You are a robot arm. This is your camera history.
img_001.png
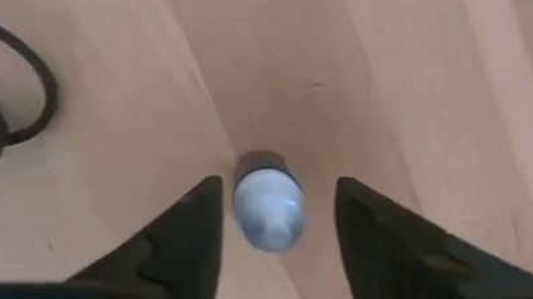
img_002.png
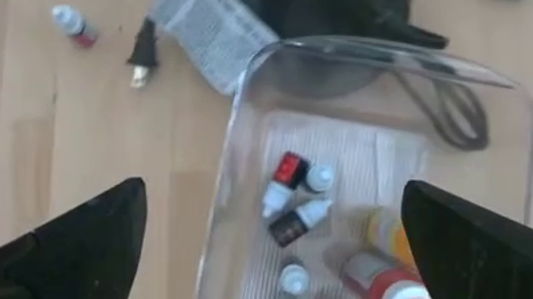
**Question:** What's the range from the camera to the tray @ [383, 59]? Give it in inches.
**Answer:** 9.3

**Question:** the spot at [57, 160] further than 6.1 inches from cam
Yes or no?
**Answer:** yes

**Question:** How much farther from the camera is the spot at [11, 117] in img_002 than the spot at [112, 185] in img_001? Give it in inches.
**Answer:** 7.8

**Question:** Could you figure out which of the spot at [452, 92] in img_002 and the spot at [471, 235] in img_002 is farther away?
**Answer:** spot at [452, 92] in img_002

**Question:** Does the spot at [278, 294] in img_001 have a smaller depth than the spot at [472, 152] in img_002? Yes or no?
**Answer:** yes

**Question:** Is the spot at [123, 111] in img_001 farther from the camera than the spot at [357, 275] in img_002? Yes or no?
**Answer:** no

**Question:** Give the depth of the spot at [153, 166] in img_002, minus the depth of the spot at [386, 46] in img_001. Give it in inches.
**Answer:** 7.8

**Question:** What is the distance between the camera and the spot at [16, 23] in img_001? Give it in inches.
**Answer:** 4.7

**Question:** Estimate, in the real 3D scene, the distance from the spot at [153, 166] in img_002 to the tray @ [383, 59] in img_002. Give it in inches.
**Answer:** 7.3

